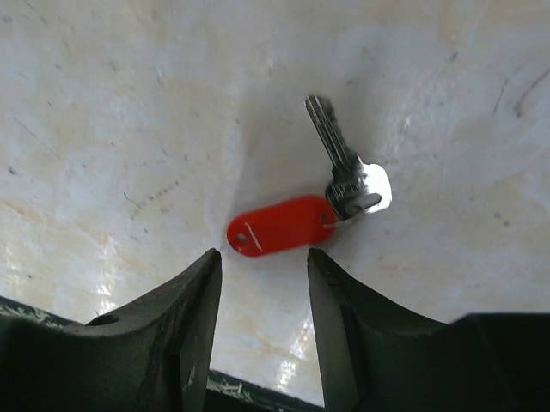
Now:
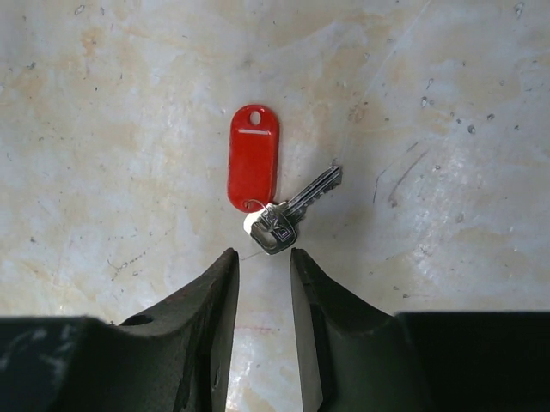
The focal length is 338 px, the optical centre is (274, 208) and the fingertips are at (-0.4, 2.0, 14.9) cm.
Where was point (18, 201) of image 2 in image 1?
out of view
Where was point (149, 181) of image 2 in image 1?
[186, 85]
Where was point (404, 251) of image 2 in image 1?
[518, 172]
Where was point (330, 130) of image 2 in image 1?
[456, 11]
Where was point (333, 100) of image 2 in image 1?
out of view
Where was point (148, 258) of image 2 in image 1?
[182, 190]
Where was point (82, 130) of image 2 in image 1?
[76, 6]
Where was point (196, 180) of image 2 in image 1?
[256, 82]
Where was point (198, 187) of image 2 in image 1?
[259, 92]
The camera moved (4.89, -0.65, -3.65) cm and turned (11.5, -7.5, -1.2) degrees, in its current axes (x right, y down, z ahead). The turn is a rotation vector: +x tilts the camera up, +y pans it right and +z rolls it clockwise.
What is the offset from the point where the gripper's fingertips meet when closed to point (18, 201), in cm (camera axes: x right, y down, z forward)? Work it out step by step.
In image 1: out of view, so can't triangulate
Depth ≈ 20.1 cm
Right of the camera ≈ -15.5 cm
Down from the camera ≈ -0.5 cm
From the fingertips = (right, down, depth) − fingertips = (-15.5, -0.5, 20.1) − (-0.4, 2.0, 14.9) = (-15.1, -2.5, 5.2) cm
Is that point where the fingertips would close? no
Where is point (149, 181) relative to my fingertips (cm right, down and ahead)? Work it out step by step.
In image 1: (186, 85)
Lens distortion: small
Corrected for the turn = (186, 85) rotated by (-11.5, 7.5, 1.2) degrees = (237, 158)
Shift in x = 237 − 149 = 88 px
Pixels from centre = 237 − 274 = -37 px
Depth = (focal length × move right − pixels from centre × move ahead) / shift = (338 × 4.89 − (-37) × (-3.65)) / 88 = (1652.82 − 135.05) / 88 = 1517.77 / 88 = 17.2 cm
Right of the camera = (x − centre x) × depth / focal length = (149 − 274) × 17.2 / 338 = -6.4 cm
Down from the camera = (y − centre y) × depth / focal length = (181 − 208) × 17.2 / 338 = -1.4 cm
From the fingertips = (right, down, depth) − fingertips = (-6.4, -1.4, 17.2) − (-0.4, 2.0, 14.9) = (-6.0, -3.4, 2.3) cm
Is that point where the fingertips would close? no
